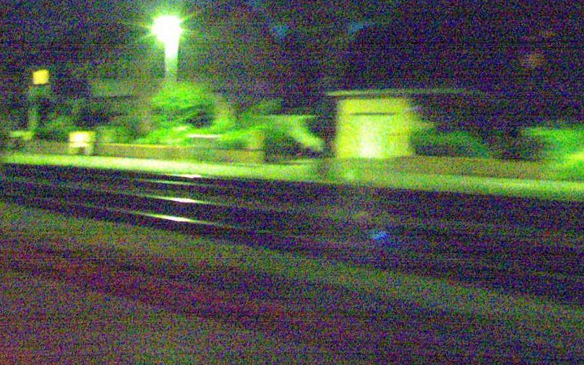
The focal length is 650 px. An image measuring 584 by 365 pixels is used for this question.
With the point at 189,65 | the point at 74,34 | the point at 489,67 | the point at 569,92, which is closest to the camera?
the point at 569,92

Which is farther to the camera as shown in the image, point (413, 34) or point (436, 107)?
point (413, 34)

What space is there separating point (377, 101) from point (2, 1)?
682 inches

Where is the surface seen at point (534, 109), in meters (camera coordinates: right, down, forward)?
(11.64, -3.47, 31.76)

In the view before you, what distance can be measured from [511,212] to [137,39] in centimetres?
3803

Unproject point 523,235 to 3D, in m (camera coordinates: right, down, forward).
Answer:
(3.30, 0.72, 9.62)

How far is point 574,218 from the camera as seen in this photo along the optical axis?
11.1 metres

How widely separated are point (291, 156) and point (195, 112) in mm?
5867

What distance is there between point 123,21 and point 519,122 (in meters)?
32.1

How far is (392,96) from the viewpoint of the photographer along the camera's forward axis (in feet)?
94.3

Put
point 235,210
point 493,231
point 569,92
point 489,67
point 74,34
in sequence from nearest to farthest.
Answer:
point 493,231, point 235,210, point 569,92, point 489,67, point 74,34

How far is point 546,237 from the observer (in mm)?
9404

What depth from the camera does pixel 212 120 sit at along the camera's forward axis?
33994 millimetres

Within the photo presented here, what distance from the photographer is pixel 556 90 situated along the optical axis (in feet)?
98.5

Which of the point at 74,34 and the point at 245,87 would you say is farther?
the point at 74,34

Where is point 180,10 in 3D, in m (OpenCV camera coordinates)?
(-8.32, -12.50, 47.30)

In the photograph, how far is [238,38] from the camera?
4331 centimetres

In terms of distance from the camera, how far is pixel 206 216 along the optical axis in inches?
435

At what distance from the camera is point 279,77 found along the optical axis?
153 feet

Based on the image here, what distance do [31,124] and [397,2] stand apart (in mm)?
31325

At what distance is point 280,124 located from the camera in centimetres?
3638

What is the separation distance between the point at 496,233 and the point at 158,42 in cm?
3628

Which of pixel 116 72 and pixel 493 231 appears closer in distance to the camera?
pixel 493 231
